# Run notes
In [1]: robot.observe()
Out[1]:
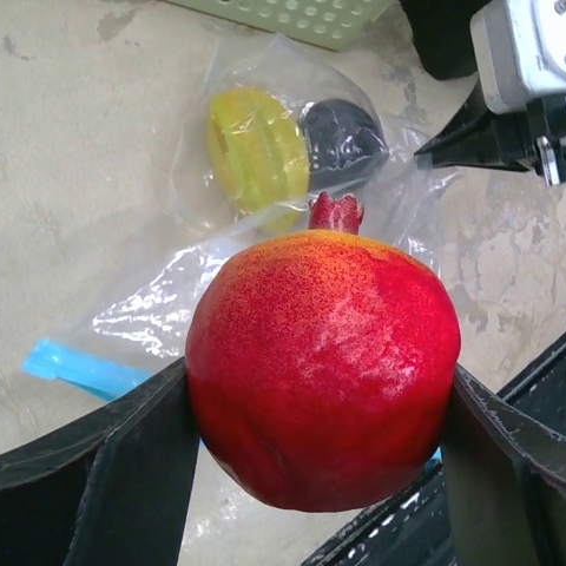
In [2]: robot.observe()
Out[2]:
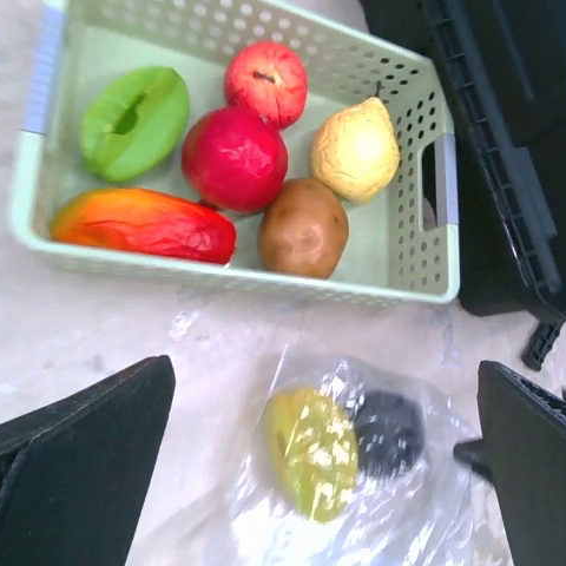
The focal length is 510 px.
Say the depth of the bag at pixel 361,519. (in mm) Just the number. 405
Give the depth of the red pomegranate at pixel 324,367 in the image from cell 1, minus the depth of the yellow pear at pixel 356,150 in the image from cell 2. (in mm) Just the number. -289
